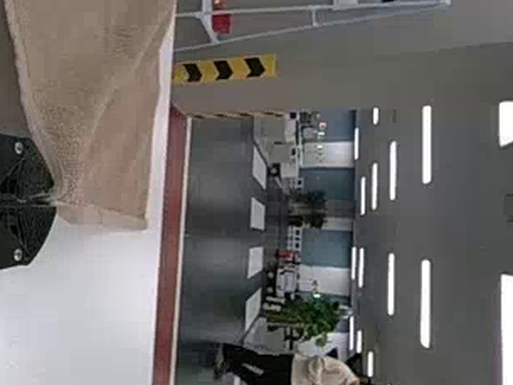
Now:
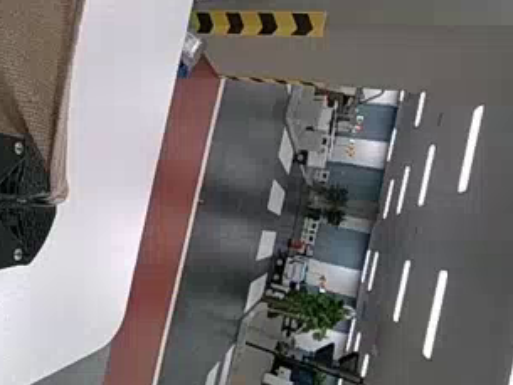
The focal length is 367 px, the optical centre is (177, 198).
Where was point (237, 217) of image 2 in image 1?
[224, 241]
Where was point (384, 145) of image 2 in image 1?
[349, 145]
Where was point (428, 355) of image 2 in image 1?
[426, 344]
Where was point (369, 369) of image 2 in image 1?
[374, 367]
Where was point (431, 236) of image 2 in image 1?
[408, 227]
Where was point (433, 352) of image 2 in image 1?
[430, 340]
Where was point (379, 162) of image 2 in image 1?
[348, 161]
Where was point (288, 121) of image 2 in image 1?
[257, 141]
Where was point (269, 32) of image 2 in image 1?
[226, 77]
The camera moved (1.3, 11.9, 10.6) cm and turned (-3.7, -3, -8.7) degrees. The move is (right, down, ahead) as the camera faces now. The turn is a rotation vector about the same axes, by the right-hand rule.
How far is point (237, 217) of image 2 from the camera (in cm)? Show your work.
In image 1: (224, 241)
Lens distortion: small
Corrected for the turn = (224, 241) rotated by (3.7, 3, 8.7) degrees = (238, 226)
Disparity in y = 226 − 217 = 9 px, too small to triangulate
Estimated depth ≈ 460.8 cm
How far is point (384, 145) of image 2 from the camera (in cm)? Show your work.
In image 1: (349, 145)
Lens distortion: small
Corrected for the turn = (349, 145) rotated by (3.7, 3, 8.7) degrees = (383, 148)
Disparity in y = 148 − 145 = 3 px, too small to triangulate
Estimated depth ≈ 1195.5 cm
